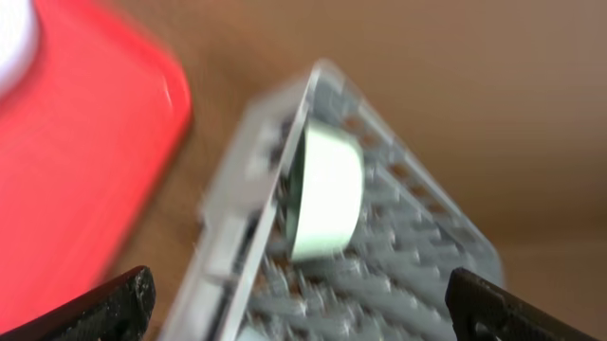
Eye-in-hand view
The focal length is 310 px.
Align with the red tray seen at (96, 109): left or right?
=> left
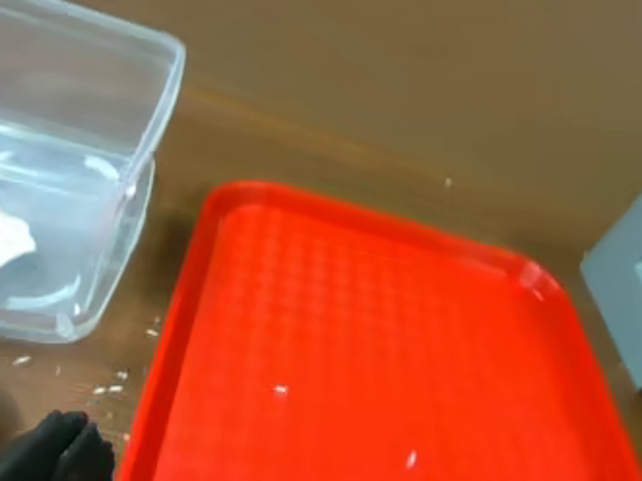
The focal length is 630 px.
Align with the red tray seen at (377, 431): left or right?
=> left
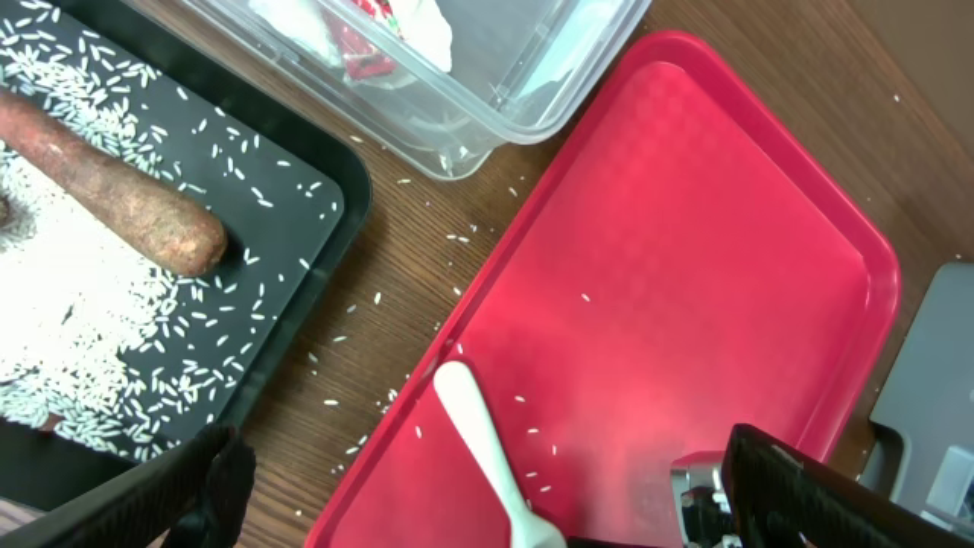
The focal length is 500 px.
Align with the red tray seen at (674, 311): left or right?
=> right
